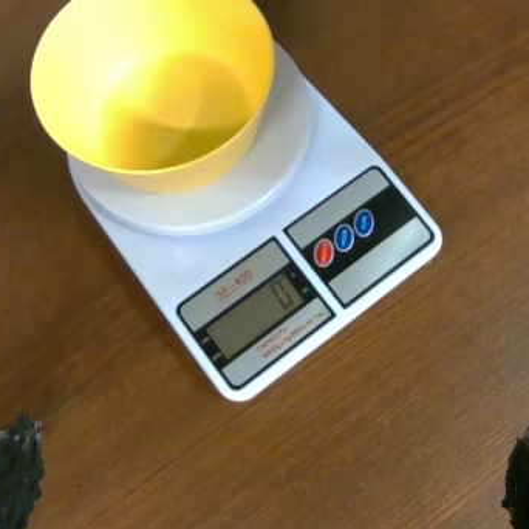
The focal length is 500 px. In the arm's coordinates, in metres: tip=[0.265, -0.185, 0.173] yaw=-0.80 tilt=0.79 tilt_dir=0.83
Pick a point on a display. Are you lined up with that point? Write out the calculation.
Display: pixel (257, 307)
Where the gripper would land if it went straight down: (298, 453)
Gap right in the image ~ -0.022 m
Gap up in the image ~ 0.075 m
Image right, in the arm's axes = (cos(yaw), sin(yaw)) = (cos(-0.80), sin(-0.80)) = (0.697, -0.717)
Image up, in the arm's axes = (-sin(yaw), cos(yaw)) = (0.717, 0.697)
Move = gap right * image right + gap up * image up = -0.022 * (0.697, -0.717) + 0.075 * (0.717, 0.697) = (0.038, 0.068) m
Target = tip + move = (0.265, -0.185) + (0.038, 0.068) = (0.303, -0.117) m
Distance to move = sqrt(0.038**2 + 0.068**2) = 0.078 m
Lined up (within 0.02 m)? 0.078 >= 0.02, so no
